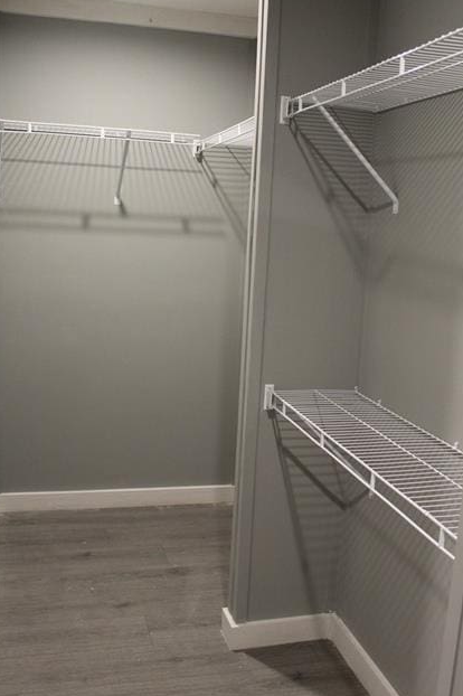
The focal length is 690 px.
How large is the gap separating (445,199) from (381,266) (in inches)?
15.7

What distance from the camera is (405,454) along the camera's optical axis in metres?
1.76

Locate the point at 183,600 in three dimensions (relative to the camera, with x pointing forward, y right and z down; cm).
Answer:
(269, -18, 98)

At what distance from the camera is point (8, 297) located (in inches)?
126

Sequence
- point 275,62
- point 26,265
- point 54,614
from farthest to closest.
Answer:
point 26,265, point 54,614, point 275,62

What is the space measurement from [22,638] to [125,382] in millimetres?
1342

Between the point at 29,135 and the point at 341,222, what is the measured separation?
1644 millimetres

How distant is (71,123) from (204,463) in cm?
177

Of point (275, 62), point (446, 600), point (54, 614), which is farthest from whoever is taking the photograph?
point (54, 614)

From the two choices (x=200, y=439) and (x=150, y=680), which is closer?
(x=150, y=680)

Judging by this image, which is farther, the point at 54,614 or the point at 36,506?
the point at 36,506

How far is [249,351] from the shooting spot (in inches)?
88.3

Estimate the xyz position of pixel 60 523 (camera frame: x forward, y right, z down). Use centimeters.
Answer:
(329, -81, 83)

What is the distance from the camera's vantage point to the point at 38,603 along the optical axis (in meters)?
2.61

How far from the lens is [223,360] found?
139 inches

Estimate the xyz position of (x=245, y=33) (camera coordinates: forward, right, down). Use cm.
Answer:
(325, 7, -147)

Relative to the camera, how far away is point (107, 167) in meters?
3.25

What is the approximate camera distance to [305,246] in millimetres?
2233

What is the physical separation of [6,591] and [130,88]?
2232 millimetres

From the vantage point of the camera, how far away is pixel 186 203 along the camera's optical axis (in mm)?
3363

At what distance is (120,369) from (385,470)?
6.52 ft

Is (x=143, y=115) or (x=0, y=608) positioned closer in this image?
(x=0, y=608)

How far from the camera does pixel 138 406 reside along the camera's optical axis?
3461 mm
